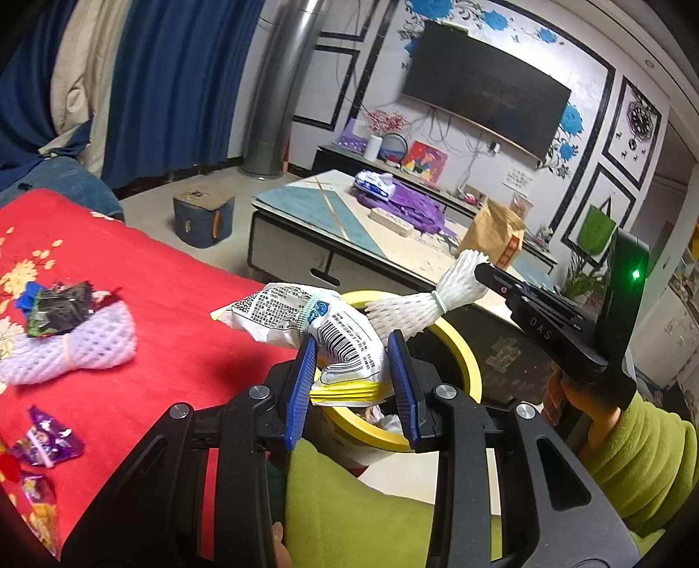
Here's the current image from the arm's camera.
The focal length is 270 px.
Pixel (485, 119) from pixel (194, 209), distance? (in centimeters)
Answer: It's about 202 cm.
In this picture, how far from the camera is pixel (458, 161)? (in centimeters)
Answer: Roughly 187 cm from the viewpoint.
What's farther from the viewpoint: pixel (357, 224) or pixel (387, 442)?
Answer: That would be pixel (357, 224).
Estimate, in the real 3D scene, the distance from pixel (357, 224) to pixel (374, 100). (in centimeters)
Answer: I get 165 cm.
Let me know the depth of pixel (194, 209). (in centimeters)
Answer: The depth is 107 cm.
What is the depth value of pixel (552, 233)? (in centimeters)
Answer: About 176 cm from the camera.
